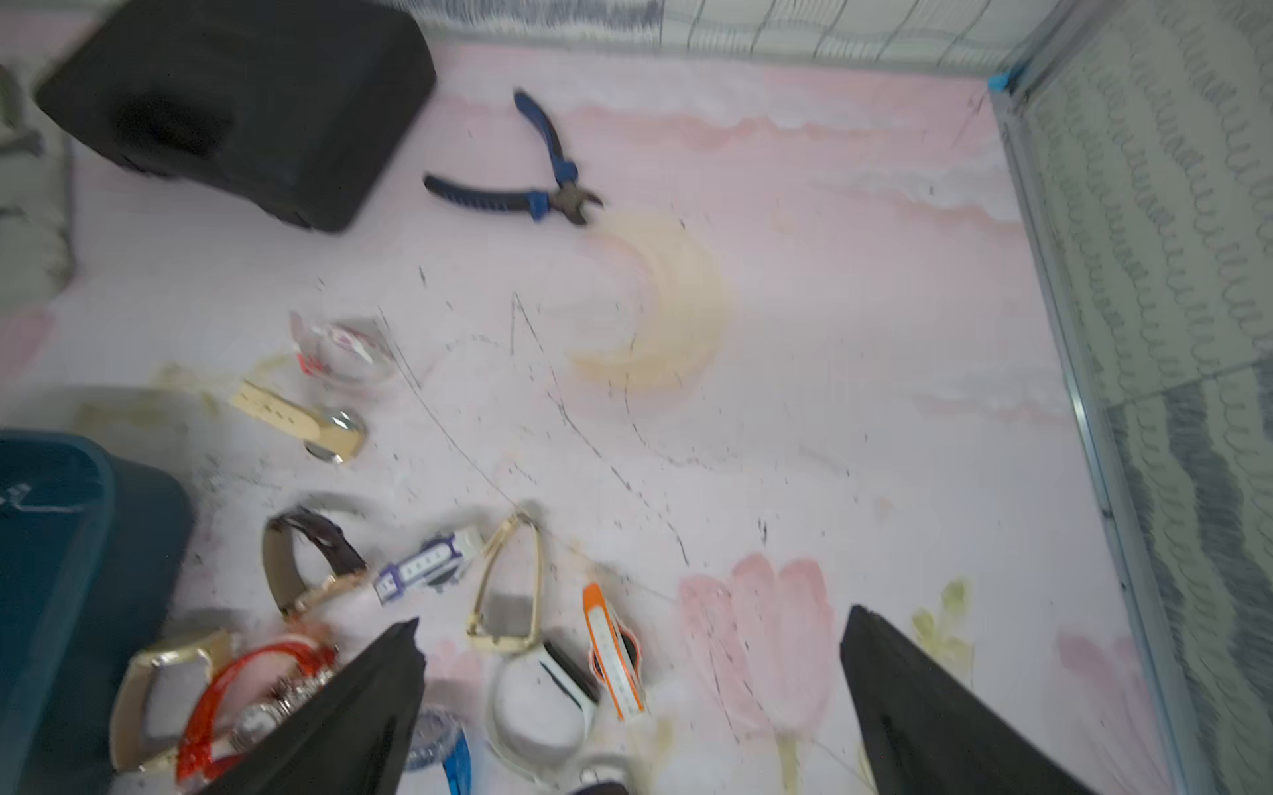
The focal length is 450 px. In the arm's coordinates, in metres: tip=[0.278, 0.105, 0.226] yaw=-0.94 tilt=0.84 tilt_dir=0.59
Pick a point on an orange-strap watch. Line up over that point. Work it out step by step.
Orange-strap watch: at (614, 654)
Where the gripper would land: (617, 598)
Gap right in the picture ~ -0.002 m
Gap up in the picture ~ -0.026 m
Picture right, in the arm's axes = (cos(yaw), sin(yaw)) = (cos(-0.94), sin(-0.94)) = (0.590, -0.808)
Picture up, in the arm's axes = (-sin(yaw), cos(yaw)) = (0.808, 0.590)
Move = gap right * picture right + gap up * picture up = -0.002 * (0.590, -0.808) + (-0.026) * (0.808, 0.590) = (-0.022, -0.014) m
Goal = tip + move = (0.278, 0.105) + (-0.022, -0.014) = (0.256, 0.091) m
Length of the move = sqrt((-0.022)**2 + (-0.014)**2) = 0.026 m
Lined up to begin with (within 0.02 m)? 0.026 >= 0.02, so no
